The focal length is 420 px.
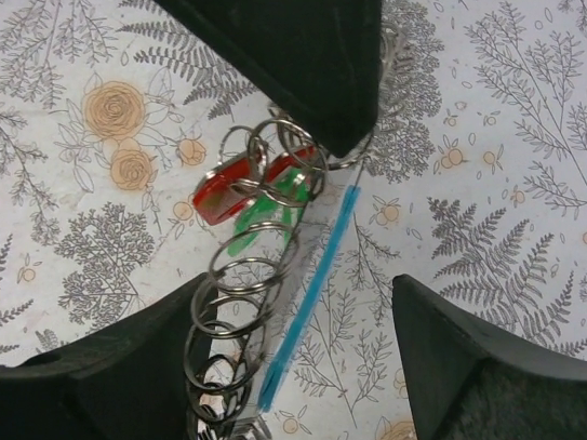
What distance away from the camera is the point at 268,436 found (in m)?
0.258

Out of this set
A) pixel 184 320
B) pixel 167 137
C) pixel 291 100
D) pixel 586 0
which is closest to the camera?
pixel 291 100

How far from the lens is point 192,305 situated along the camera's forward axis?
0.116 m

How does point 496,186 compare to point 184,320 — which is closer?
point 184,320

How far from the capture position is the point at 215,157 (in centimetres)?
27.9

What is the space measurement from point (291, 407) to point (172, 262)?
11.8cm

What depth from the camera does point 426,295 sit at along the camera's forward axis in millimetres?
117

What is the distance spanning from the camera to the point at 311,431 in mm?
260

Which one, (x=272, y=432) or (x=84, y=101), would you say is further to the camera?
(x=84, y=101)

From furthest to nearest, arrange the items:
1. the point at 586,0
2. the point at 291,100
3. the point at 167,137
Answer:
the point at 586,0
the point at 167,137
the point at 291,100

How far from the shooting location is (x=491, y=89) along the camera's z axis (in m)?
0.293

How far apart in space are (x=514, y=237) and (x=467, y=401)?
23.6cm

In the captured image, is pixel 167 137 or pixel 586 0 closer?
pixel 167 137

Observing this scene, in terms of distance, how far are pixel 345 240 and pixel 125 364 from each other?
0.211 m

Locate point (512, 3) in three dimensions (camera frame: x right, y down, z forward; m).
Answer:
(0.158, -0.156, 0.302)

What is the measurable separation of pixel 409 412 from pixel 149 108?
0.259 m

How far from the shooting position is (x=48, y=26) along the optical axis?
0.937 feet

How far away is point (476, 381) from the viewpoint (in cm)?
7.3

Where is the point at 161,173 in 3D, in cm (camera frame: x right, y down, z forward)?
(-8.5, -3.0, 27.6)

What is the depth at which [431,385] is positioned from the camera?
0.326ft

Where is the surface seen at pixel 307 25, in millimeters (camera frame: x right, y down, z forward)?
(3, -36, 79)

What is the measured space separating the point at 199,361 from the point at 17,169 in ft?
0.732

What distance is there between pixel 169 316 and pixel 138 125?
209 mm
